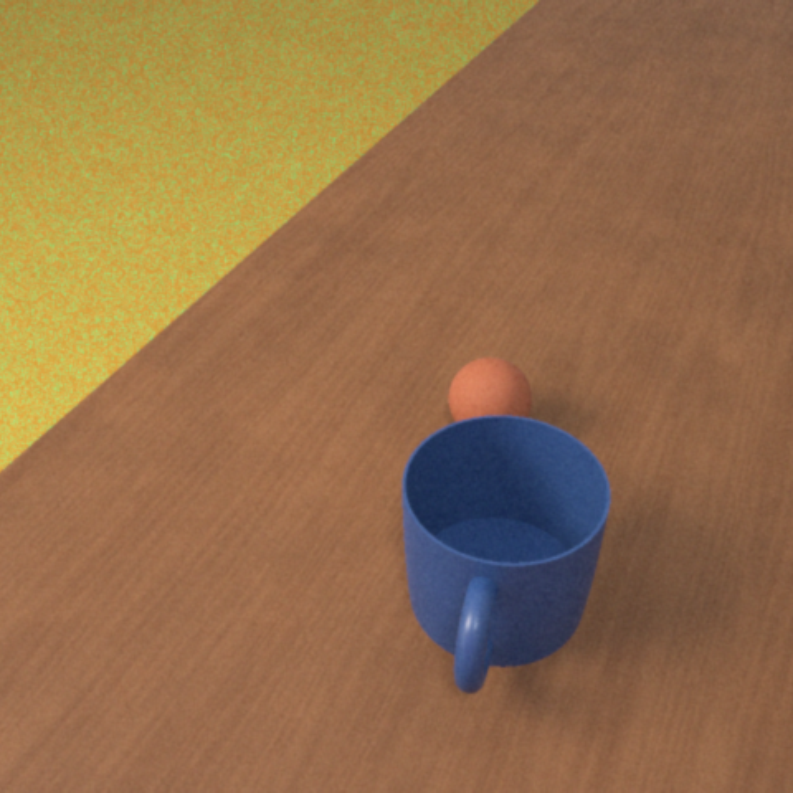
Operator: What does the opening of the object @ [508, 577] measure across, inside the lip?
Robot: 7.3 centimetres.
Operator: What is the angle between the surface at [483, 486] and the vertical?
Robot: 2 deg.
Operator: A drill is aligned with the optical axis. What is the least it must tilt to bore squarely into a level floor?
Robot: 50 deg.
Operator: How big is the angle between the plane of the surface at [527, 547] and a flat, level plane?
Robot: 0 deg.
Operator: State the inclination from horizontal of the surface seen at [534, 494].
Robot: 88 deg.
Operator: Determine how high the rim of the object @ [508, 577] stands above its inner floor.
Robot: 5.7 centimetres.
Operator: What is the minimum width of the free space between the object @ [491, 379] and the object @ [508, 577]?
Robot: 4.1 centimetres.
